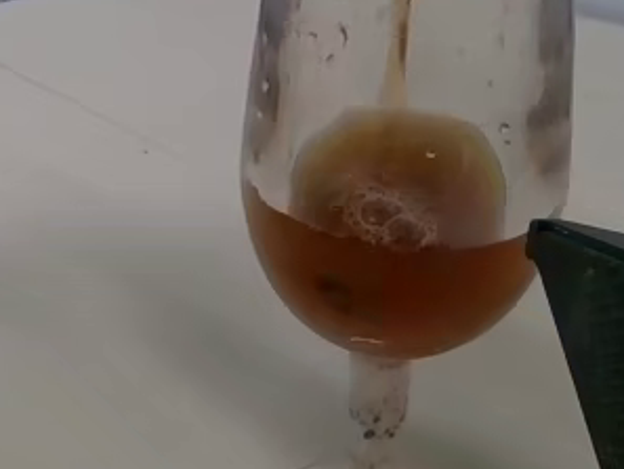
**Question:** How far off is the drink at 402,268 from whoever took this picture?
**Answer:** 16.7 cm

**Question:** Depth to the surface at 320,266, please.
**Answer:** 17.3 cm

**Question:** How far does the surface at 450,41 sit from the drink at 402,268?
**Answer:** 4.4 cm

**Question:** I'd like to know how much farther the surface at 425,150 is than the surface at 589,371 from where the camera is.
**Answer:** 6.4 cm

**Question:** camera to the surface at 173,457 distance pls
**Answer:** 26.3 cm

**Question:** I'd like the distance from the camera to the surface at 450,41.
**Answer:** 15.3 cm

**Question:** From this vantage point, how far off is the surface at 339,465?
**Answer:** 26.4 cm

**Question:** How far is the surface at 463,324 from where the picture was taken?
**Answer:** 17.7 cm

